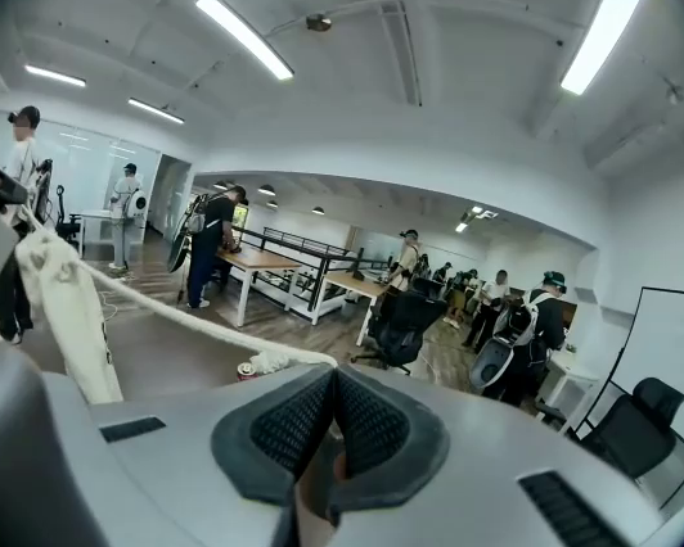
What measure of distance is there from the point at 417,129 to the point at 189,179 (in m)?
5.302

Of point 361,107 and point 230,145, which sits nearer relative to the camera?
point 361,107

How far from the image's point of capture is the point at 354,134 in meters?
2.412

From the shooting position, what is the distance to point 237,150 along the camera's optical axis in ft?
11.023

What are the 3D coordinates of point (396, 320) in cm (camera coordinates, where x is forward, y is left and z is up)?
(169.7, -49.2, -42.4)

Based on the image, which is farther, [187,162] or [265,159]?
[187,162]

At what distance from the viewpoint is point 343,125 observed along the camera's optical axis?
2.461m

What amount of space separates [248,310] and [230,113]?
4.395m

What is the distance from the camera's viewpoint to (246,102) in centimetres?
285.9

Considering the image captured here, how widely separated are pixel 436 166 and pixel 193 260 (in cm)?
298.6

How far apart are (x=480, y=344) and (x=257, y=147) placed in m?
5.759

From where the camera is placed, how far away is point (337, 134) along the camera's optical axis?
2509 millimetres

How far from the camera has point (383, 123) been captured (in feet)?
7.348

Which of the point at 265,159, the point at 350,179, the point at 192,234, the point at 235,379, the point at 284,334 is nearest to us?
the point at 235,379

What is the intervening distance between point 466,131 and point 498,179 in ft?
2.389

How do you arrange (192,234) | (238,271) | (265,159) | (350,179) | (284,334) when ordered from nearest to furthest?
(192,234) < (284,334) < (350,179) < (265,159) < (238,271)

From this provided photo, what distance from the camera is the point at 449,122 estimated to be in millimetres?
1914

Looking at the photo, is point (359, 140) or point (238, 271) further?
point (238, 271)

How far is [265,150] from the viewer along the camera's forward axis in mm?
3052

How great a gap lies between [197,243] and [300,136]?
2.355 meters

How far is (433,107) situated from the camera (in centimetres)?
195.5

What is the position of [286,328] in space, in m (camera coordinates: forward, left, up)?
(2.347, 0.701, -0.691)

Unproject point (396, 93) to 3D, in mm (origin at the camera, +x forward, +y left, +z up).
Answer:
(2081, -789, 2547)
